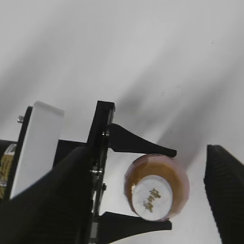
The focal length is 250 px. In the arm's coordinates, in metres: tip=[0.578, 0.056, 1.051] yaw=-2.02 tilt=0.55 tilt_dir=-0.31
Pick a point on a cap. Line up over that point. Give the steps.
Cap: at (152, 196)
Going straight down, the gripper lands at: (157, 153)
Gap right in the image ~ -0.002 m
Gap up in the image ~ -0.029 m
Image right, in the arm's axes = (cos(yaw), sin(yaw)) = (cos(-2.02), sin(-2.02)) = (-0.434, -0.901)
Image up, in the arm's axes = (-sin(yaw), cos(yaw)) = (0.901, -0.434)
Move = gap right * image right + gap up * image up = -0.002 * (-0.434, -0.901) + (-0.029) * (0.901, -0.434) = (-0.025, 0.014) m
Goal = tip + move = (0.578, 0.056) + (-0.025, 0.014) = (0.553, 0.070) m
Distance to move = sqrt((-0.025)**2 + 0.014**2) = 0.029 m
Lined up before the move (within 0.02 m)? 0.029 >= 0.02, so no
